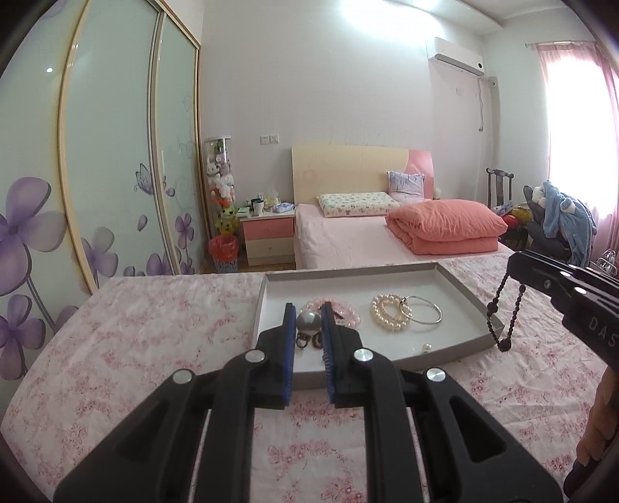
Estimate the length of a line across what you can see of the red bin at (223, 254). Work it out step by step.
Physical size ≈ 25.3 cm
Opposite edges: (209, 254), (238, 254)
Apparent size = 238 - 209 = 29 px
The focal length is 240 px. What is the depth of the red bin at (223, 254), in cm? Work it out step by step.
Distance = focal length × physical size / apparent size = 240 × 25.3 / 29 = 209.4 cm
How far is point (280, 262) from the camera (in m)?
2.139
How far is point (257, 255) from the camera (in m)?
2.096
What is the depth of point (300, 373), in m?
0.211
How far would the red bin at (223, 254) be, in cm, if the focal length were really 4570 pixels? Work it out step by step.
Distance = focal length × physical size / apparent size = 4570 × 25.3 / 29 = 3986.9 cm
